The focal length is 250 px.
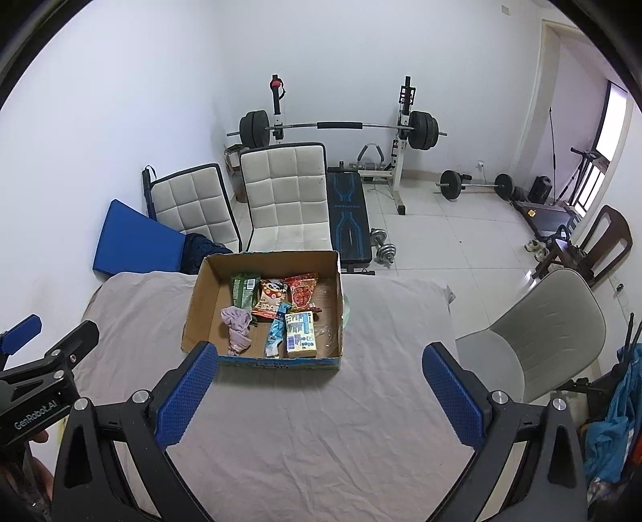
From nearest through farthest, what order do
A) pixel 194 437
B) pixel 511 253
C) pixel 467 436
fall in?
pixel 467 436 < pixel 194 437 < pixel 511 253

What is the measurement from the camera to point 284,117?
1.901m

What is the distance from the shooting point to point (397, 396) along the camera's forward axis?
0.495 meters

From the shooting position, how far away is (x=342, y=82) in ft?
5.350

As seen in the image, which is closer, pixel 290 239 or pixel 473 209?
pixel 290 239

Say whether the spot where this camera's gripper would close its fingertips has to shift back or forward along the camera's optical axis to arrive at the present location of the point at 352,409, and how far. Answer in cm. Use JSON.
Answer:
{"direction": "forward", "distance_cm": 35.5}

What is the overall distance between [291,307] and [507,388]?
96.8 centimetres

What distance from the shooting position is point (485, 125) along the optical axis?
1.746 m

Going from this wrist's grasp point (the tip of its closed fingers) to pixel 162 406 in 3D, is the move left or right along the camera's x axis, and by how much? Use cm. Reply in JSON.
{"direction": "left", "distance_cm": 5.7}

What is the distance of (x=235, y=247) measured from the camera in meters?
1.338

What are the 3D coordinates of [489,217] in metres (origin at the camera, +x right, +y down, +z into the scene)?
(1.710, -0.559, 2.007)

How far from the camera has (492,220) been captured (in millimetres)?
1981

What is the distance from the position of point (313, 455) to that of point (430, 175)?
2644mm

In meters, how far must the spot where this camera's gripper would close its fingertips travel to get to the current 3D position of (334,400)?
0.445

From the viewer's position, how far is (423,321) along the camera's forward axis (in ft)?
1.993

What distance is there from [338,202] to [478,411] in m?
1.872

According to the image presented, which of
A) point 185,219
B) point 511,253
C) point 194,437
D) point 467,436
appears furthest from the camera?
point 511,253

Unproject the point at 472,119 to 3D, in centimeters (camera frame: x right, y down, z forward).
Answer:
(151.1, -151.0, 172.0)

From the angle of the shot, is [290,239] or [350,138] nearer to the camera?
[290,239]

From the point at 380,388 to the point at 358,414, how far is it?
0.079m

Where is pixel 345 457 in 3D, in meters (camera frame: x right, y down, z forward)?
(0.057, 0.390, 0.416)

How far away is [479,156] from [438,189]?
65.5 centimetres

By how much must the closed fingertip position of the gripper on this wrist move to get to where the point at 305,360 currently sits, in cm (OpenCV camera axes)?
(-2.7, 14.2, 35.7)

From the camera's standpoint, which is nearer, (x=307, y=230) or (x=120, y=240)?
(x=120, y=240)

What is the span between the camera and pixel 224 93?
1753 millimetres

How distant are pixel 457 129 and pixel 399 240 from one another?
1388 mm

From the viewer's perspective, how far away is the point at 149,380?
51.0cm
